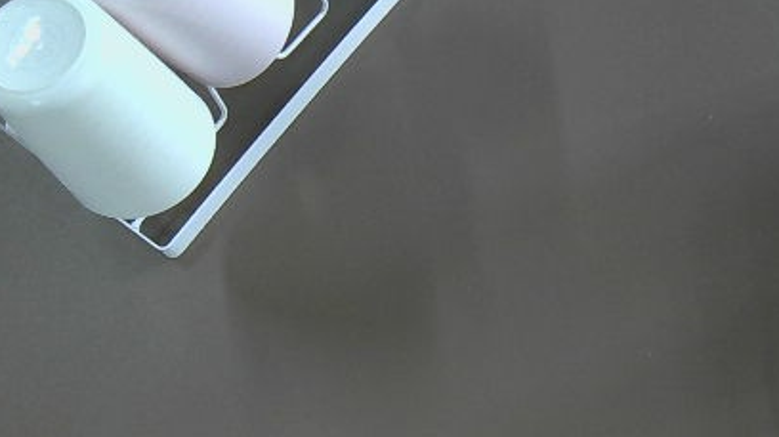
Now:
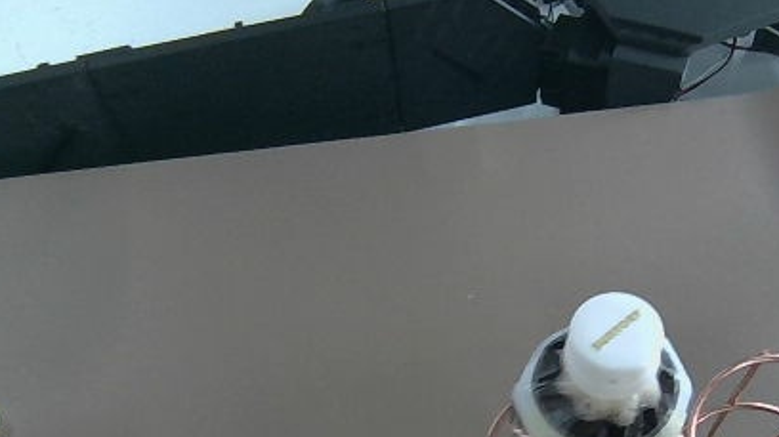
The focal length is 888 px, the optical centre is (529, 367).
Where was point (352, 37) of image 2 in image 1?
out of view
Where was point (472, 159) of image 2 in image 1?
out of view
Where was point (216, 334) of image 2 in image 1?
out of view
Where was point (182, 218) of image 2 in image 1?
out of view
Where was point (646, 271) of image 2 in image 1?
out of view
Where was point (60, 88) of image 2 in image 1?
out of view
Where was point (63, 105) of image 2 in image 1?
out of view
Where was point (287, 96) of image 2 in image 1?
out of view
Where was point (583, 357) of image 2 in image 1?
out of view
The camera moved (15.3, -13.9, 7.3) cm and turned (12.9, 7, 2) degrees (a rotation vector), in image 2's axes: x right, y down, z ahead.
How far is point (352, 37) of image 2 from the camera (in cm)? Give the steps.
In image 1: out of view, so can't triangulate
Depth ≈ 57.0 cm
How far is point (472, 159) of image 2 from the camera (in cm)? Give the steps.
In image 1: out of view, so can't triangulate
Depth ≈ 57.1 cm
